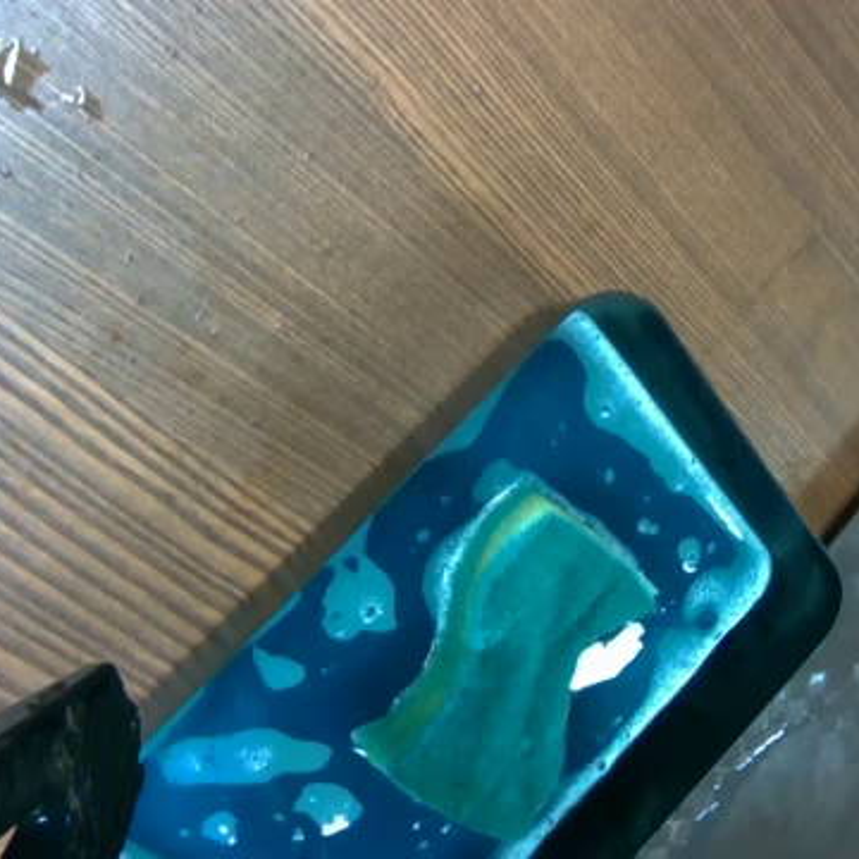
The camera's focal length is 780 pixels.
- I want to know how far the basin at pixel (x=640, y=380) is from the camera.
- 11.8 inches.
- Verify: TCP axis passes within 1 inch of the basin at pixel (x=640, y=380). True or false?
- False
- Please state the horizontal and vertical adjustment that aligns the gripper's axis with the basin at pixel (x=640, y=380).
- Right: 1.8 inches, down: 1.6 inches.
